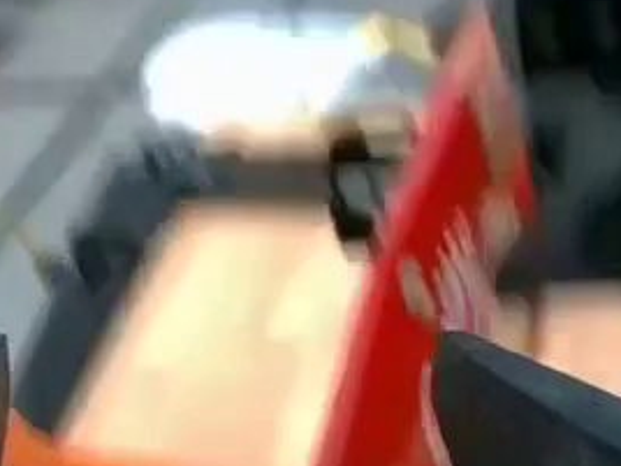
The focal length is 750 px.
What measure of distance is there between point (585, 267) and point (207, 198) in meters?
0.521

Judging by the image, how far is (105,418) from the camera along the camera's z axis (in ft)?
1.748

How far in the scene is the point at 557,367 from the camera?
0.524m

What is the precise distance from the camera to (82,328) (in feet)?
1.923

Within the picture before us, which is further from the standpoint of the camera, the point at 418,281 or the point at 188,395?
the point at 188,395

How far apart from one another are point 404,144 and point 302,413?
26.4 cm

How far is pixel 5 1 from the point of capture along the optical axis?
3.817 meters

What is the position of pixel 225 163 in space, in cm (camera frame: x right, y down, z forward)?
(-8.4, -6.8, 73.0)

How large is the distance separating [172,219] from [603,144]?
20.05 inches

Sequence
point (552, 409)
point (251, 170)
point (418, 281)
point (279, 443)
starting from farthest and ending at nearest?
1. point (251, 170)
2. point (279, 443)
3. point (418, 281)
4. point (552, 409)

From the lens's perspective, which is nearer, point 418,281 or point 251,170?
point 418,281

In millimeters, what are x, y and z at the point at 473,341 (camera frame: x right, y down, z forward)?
(22, 15, 108)

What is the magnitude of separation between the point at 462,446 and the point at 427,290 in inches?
2.52

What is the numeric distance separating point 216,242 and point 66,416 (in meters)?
0.209

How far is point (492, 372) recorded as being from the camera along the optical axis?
0.328 feet

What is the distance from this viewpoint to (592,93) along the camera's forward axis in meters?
0.282

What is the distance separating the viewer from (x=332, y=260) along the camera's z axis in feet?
2.066

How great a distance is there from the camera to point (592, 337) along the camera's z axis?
1.767ft

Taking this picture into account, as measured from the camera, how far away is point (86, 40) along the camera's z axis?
128.58 inches

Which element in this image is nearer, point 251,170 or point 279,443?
point 279,443

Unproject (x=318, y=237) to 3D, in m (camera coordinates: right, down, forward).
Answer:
(0.004, 0.004, 0.655)

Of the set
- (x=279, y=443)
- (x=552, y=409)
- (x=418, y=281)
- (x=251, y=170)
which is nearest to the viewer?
(x=552, y=409)

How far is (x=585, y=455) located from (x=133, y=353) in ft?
1.733
